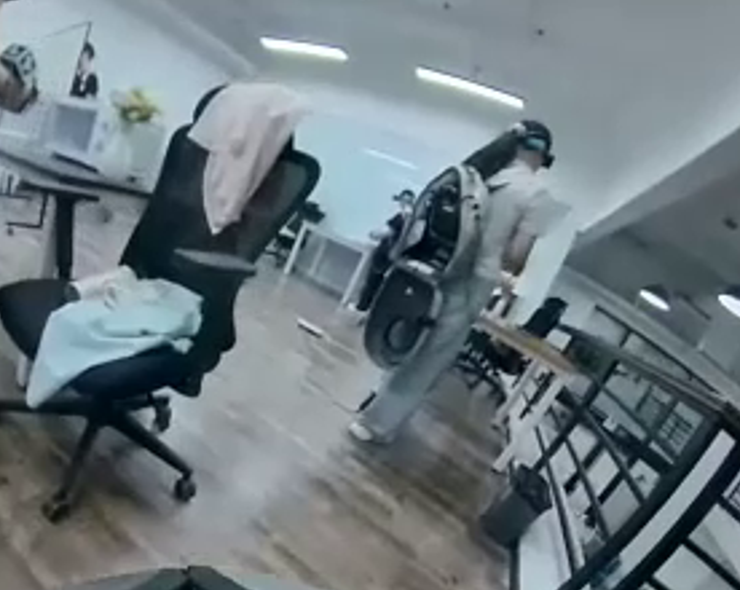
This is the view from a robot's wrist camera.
Prompt: The spot at 197,282 is how far from the camera? Use inches. Digits only.
Response: 41.9

Prompt: Depth estimate for the spot at 73,20, please. Use inches. Digits only.
Response: 128.5

Prompt: How far is the spot at 41,492 away from the spot at 197,282? Use inches. Digits only.
Response: 28.7

Prompt: What distance is the spot at 344,1 from the camera at? Use inches. Digits only.
Response: 197.1

Prompt: What's the distance to the spot at 457,333 from the camera position? Use inches. Digits only.
Response: 77.0

